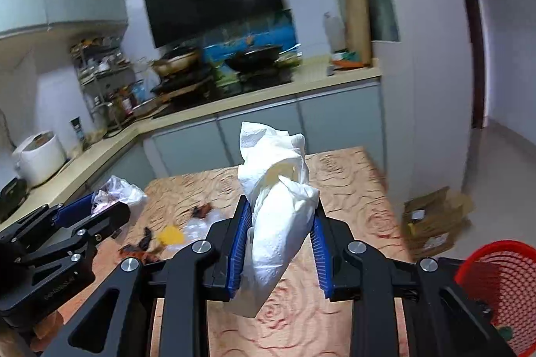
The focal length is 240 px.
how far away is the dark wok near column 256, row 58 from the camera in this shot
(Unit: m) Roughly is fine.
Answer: Looks like 1.09 metres.
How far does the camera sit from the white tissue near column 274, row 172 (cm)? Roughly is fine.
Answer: Maybe 10 centimetres.
